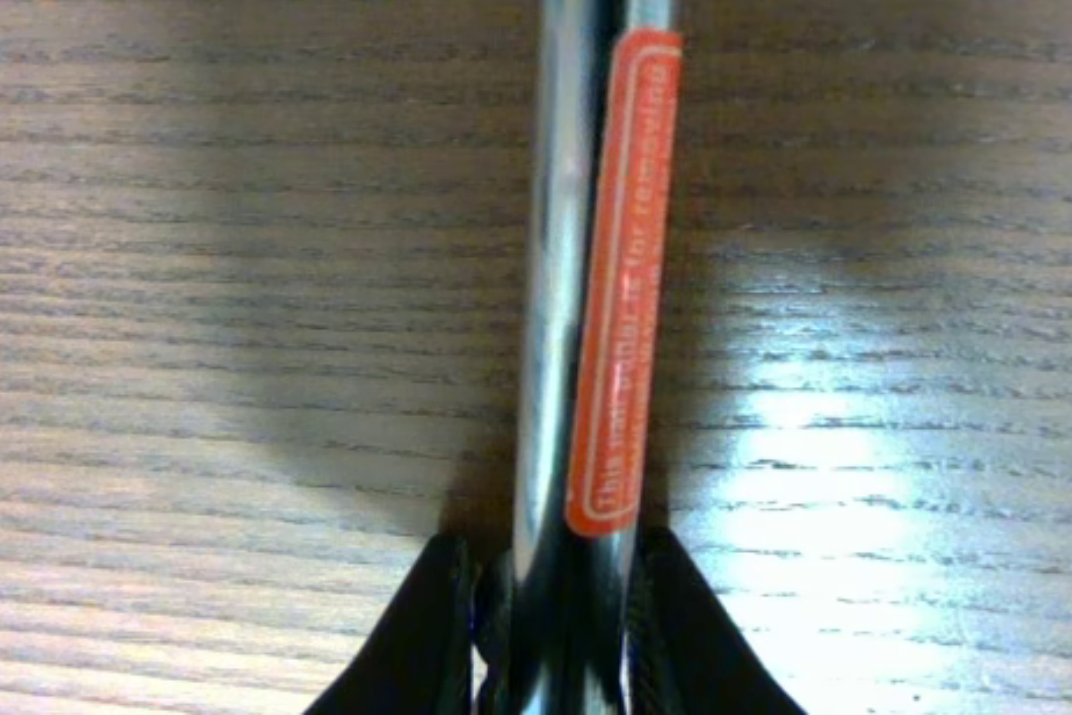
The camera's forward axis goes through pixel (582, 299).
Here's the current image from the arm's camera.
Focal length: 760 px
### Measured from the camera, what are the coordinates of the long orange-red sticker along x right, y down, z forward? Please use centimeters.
(0.4, -0.2, 7.2)

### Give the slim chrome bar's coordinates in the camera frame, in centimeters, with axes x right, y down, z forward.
(0.0, -1.3, 7.0)

